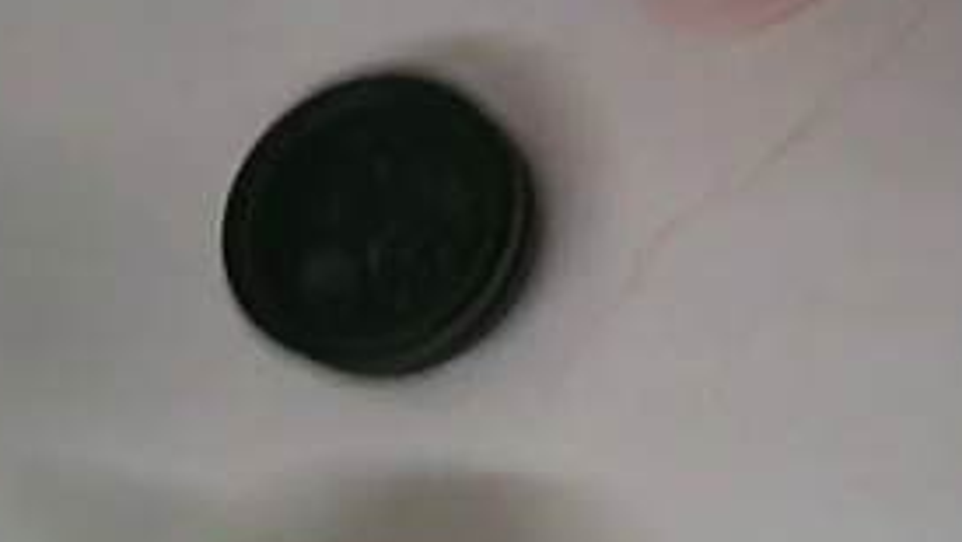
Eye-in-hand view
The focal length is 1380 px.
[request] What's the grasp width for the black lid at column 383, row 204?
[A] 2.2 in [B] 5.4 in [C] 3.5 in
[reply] [C]
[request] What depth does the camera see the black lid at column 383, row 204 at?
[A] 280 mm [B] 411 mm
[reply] [B]
